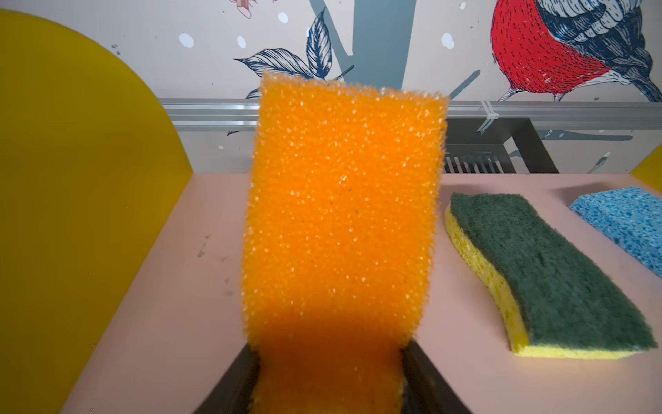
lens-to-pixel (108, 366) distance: 12.0cm.
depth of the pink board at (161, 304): 14.2cm.
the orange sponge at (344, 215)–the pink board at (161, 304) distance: 14.2cm.
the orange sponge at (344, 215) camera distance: 6.7cm.
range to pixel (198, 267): 16.1cm.
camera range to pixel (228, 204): 20.5cm.
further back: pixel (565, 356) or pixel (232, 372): Pixel (565, 356).
